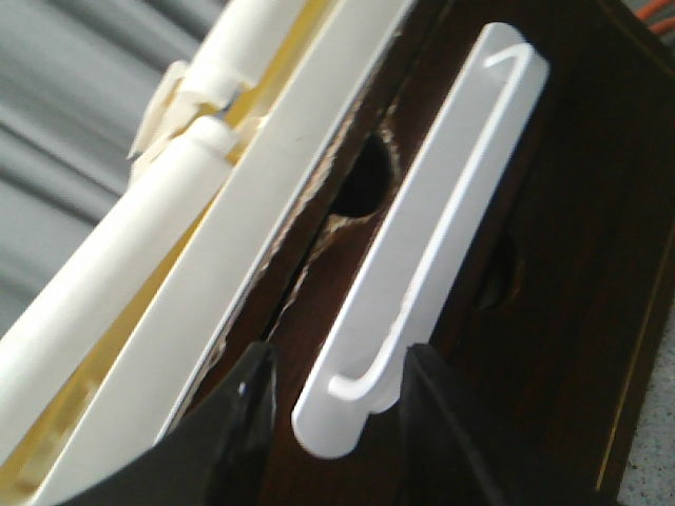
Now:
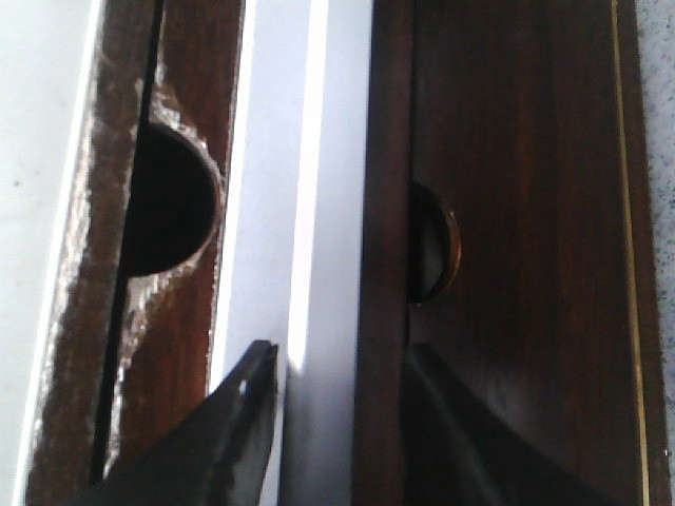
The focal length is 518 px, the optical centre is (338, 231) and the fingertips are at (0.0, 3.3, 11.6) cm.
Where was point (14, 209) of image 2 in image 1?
[292, 151]
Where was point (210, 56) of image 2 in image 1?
[420, 109]
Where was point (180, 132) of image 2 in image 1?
[388, 145]
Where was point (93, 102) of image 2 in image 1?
[355, 111]
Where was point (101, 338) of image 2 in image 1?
[309, 237]
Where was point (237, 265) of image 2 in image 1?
[390, 231]
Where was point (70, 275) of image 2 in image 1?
[309, 196]
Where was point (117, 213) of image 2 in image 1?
[341, 175]
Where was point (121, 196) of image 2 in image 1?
[346, 168]
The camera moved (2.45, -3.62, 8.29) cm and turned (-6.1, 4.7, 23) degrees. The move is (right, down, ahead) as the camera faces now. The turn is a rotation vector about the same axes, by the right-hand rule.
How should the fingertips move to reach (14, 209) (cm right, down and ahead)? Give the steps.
In image 1: (292, 151)
Lens distortion: small
Without the rotation = (292, 151) rotated by (6.1, -4.7, -23) degrees = (209, 127)
Parallax in x = 209 − 14 = 195 px
Pixels from centre = 209 − 338 = -129 px
Depth = (focal length × move right − pixels from centre × move ahead) ÷ parallax = (518 × 2.45 − (-129) × 8.29) ÷ 195 = (1269.1 − (-1069.41)) ÷ 195 = 2338.51 ÷ 195 = 12.0 cm
Right of the camera = (x − centre x) × depth ÷ focal length = (14 − 338) × 12.0 ÷ 518 = -7.5 cm
Down from the camera = (y − centre y) × depth ÷ focal length = (209 − 231) × 12.0 ÷ 518 = -0.5 cm
Offset = (right, down, depth) − fingertips = (-7.5, -0.5, 12.0) − (0.0, 3.3, 11.6) = (-7.5, -3.8, 0.4) cm
Between the fingers? no
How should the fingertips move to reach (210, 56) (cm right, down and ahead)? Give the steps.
In image 1: (420, 109)
Lens distortion: small
Without the rotation = (420, 109) rotated by (6.1, -4.7, -23) degrees = (313, 37)
Parallax in x = 313 − 210 = 103 px
Pixels from centre = 313 − 338 = -25 px
Depth = (focal length × move right − pixels from centre × move ahead) ÷ parallax = (518 × 2.45 − (-25) × 8.29) ÷ 103 = (1269.1 − (-207.25)) ÷ 103 = 1476.35 ÷ 103 = 14.3 cm
Right of the camera = (x − centre x) × depth ÷ focal length = (210 − 338) × 14.3 ÷ 518 = -3.5 cm
Down from the camera = (y − centre y) × depth ÷ focal length = (56 − 231) × 14.3 ÷ 518 = -4.8 cm
Offset = (right, down, depth) − fingertips = (-3.5, -4.8, 14.3) − (0.0, 3.3, 11.6) = (-3.5, -8.1, 2.7) cm
Between the fingers? no
